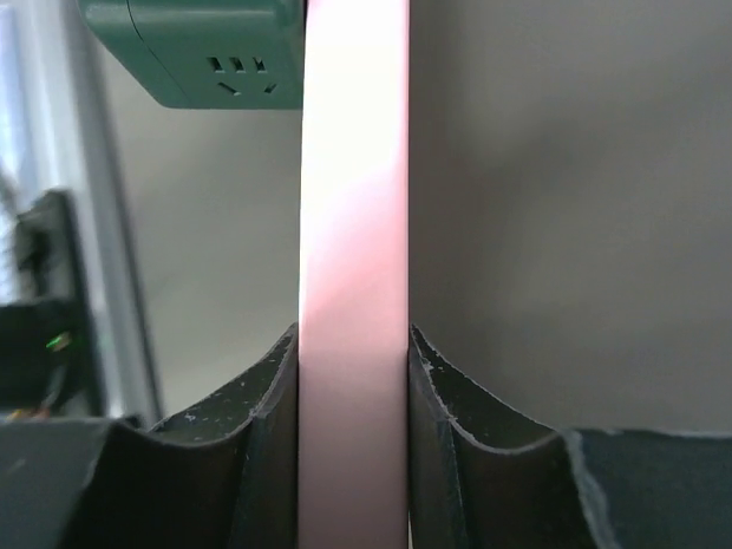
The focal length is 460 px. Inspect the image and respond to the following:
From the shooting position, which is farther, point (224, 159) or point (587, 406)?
point (224, 159)

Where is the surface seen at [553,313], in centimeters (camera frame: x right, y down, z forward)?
(5.4, 1.1, 13.2)

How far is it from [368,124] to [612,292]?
0.079m

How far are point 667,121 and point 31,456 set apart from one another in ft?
0.474

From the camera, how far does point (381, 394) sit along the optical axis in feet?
0.356

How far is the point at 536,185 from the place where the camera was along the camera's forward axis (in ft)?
0.449

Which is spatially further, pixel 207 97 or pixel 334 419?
pixel 207 97

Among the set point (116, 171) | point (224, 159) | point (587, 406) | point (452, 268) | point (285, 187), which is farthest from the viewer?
point (116, 171)

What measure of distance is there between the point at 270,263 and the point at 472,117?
0.099 metres

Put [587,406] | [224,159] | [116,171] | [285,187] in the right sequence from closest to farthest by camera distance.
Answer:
[587,406], [285,187], [224,159], [116,171]

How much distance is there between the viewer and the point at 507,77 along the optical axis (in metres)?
0.144

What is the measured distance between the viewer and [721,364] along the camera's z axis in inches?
4.34

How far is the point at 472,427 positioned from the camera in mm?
74

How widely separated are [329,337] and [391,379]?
1.8cm

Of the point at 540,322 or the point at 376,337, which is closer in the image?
the point at 376,337

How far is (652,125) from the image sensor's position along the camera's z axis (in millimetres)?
121

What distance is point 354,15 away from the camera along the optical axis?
0.118 m

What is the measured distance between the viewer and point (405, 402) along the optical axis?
0.357 ft

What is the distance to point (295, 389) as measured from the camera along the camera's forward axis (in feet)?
0.358

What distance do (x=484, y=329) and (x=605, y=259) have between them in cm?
4.0

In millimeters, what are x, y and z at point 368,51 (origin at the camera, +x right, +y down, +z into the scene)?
(1, -57, 117)

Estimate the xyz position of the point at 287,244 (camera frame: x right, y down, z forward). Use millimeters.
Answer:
(-32, -12, 190)

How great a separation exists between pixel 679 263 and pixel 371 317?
0.080 metres
